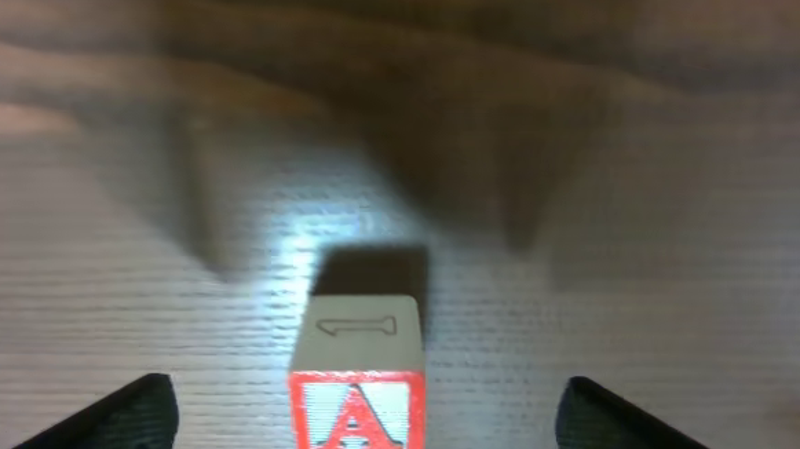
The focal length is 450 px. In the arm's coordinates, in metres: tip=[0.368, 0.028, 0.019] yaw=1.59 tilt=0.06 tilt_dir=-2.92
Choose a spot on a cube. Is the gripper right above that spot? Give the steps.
Cube: at (355, 391)
Where the gripper would land: (358, 398)
Offset right in the picture ≈ 0.000 m
Offset up in the picture ≈ 0.003 m
Picture right, in the arm's axes = (cos(yaw), sin(yaw)) = (cos(1.59), sin(1.59)) = (-0.019, 1.000)
Picture up, in the arm's axes = (-sin(yaw), cos(yaw)) = (-1.000, -0.019)
Move = offset right × picture right + offset up × picture up = 0.000 × (-0.019, 1.000) + 0.003 × (-1.000, -0.019) = (-0.003, 0.000) m
Goal = tip + move = (0.368, 0.028) + (-0.003, 0.000) = (0.365, 0.028) m
Distance to move = √((-0.003)² + 0.000²) = 0.003 m
Lined up (within 0.02 m)? 0.003 < 0.02, so yes
